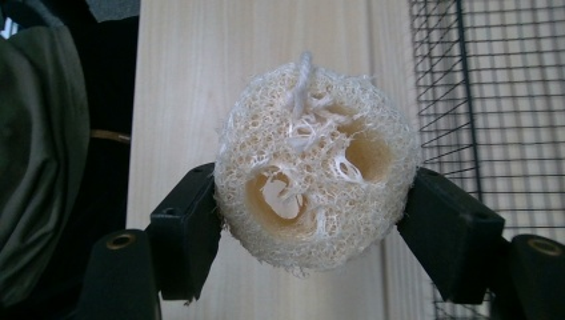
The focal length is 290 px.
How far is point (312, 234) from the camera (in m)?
0.072
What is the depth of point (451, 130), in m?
0.238
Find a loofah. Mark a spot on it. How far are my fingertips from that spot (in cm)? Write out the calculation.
Where the fingertips would meet: pixel (304, 176), depth ≈ 11.2 cm
Loofah: pixel (316, 160), depth ≈ 7.0 cm
Forward = object depth - fingertip depth = 7.0 - 11.2 = -4.2 cm
Right of the fingertips ≈ -0.1 cm
Down from the fingertips ≈ -0.6 cm
Straight-line distance = √(forward² + right² + down²) = √((-4.2)² + (-0.1)² + (-0.6)²) = 4.2 cm
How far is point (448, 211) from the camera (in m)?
0.069
